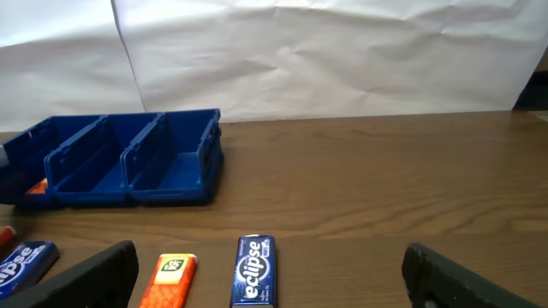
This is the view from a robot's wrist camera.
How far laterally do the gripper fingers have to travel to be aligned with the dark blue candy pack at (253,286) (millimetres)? left 18mm
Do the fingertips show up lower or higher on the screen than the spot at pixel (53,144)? lower
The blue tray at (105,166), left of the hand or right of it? left
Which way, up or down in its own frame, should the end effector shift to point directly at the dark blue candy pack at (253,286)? down
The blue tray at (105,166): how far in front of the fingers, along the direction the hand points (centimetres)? 31.5cm
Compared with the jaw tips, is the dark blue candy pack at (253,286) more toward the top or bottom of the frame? bottom
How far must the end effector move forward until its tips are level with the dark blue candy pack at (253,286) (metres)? 0.087m
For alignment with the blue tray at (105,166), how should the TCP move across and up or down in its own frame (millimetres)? left 279mm / down 156mm
